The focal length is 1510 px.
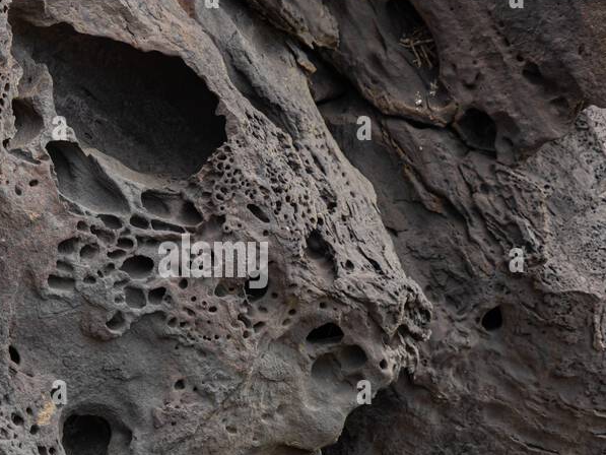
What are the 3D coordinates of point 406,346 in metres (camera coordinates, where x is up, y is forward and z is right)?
(-0.51, 6.52, 0.45)

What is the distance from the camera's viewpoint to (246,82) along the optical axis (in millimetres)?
6461

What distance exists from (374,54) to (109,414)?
2534mm

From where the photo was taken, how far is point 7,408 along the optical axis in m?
5.22

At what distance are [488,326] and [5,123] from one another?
299 cm

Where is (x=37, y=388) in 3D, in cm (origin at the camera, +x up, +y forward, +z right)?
(-58, 534, -95)

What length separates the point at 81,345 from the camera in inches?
215

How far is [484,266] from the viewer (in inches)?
286

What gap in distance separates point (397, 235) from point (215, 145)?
59.9 inches

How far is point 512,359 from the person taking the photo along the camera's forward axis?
24.3 feet

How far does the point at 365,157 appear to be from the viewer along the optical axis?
24.1 feet

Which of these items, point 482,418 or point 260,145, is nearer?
point 260,145

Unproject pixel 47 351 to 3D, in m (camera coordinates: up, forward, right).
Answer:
(-0.45, 5.42, -0.93)

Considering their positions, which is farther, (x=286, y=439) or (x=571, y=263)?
(x=571, y=263)

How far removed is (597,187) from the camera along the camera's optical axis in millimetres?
7702

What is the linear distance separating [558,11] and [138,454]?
9.69 feet

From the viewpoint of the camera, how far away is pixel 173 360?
5623 mm

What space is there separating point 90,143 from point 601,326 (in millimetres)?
2802

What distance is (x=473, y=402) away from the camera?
24.1 ft

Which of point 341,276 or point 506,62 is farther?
point 506,62

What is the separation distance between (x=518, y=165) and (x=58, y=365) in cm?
284
